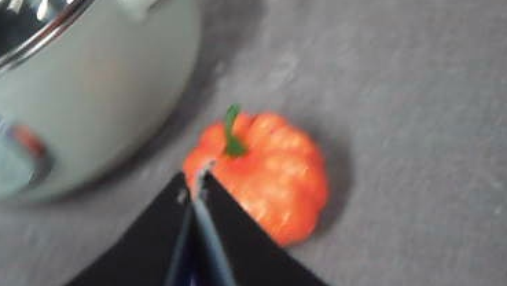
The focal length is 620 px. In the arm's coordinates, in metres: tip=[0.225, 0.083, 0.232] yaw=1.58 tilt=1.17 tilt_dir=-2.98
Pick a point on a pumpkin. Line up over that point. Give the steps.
Pumpkin: pixel (268, 173)
Where the gripper would land: below the image
Gap right in the image ≈ -0.014 m
Gap up in the image ≈ 0.115 m
Image right, in the arm's axes = (cos(yaw), sin(yaw)) = (cos(1.58), sin(1.58)) = (-0.009, 1.000)
Image up, in the arm's axes = (-sin(yaw), cos(yaw)) = (-1.000, -0.009)
Move = gap right · image right + gap up · image up = -0.014 · (-0.009, 1.000) + 0.115 · (-1.000, -0.009) = (-0.115, -0.015) m
Goal = tip + move = (0.225, 0.083) + (-0.115, -0.015) = (0.110, 0.068) m
Length of the move = √((-0.115)² + (-0.015)²) = 0.116 m
Lined up to begin with (within 0.02 m)? 0.116 ≥ 0.02, so no
